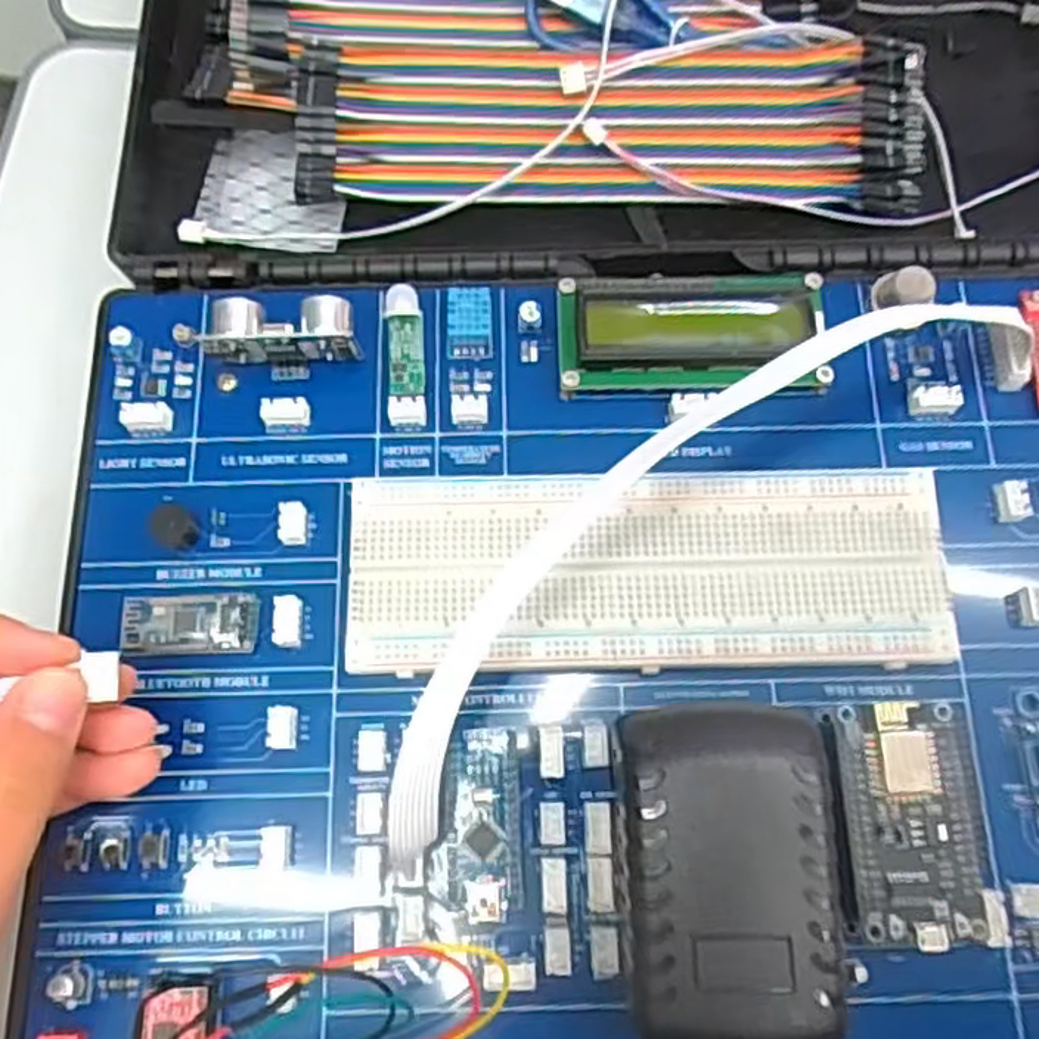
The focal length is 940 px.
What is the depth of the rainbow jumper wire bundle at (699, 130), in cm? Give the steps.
Opposite edges: (336, 115), (924, 123)
True size ≈ 20.5 cm
Size in the image = √((924 - 336)² + (123 - 115)²) = 588 px
Distance from the camera = focal length · true size / size in the image = 940 · 20.5 / 588 = 32.8 cm
